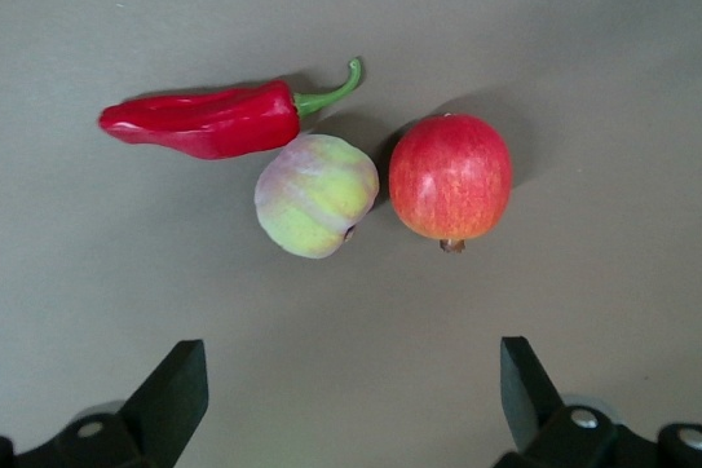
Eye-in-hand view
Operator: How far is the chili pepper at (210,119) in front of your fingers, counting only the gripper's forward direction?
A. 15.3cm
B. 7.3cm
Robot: A
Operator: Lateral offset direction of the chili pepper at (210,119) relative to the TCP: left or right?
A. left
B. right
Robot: A
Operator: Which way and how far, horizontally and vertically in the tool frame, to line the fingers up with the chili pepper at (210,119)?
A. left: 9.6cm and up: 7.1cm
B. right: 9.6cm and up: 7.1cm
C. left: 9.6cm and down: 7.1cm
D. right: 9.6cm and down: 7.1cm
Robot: A
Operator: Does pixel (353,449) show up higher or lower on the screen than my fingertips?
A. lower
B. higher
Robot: A
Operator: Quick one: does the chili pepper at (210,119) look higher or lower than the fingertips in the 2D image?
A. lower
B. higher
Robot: B
